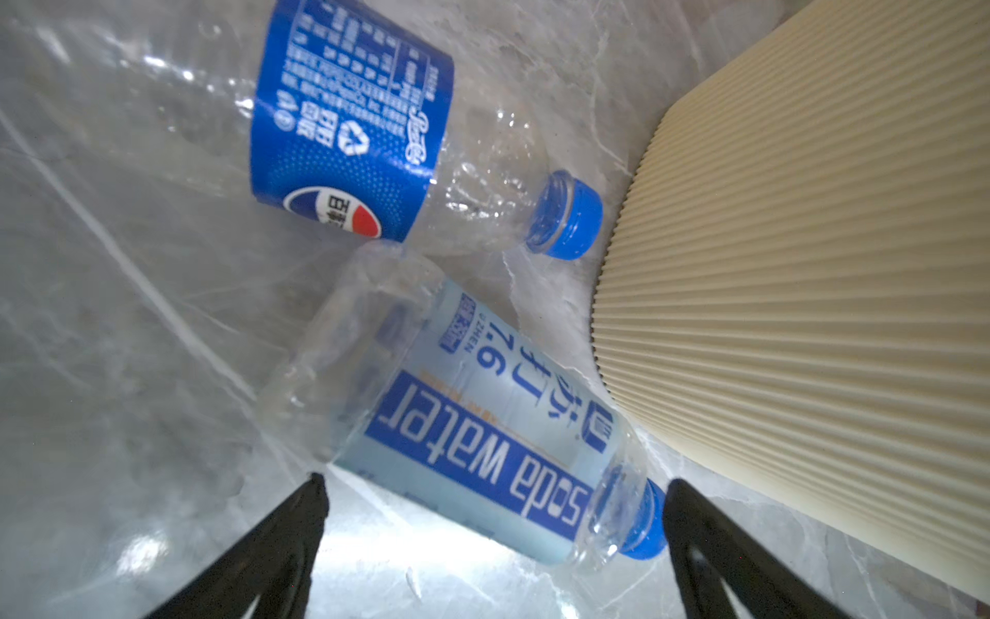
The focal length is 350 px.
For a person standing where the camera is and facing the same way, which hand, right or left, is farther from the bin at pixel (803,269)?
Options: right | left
left
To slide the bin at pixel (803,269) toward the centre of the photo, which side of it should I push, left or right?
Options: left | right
right
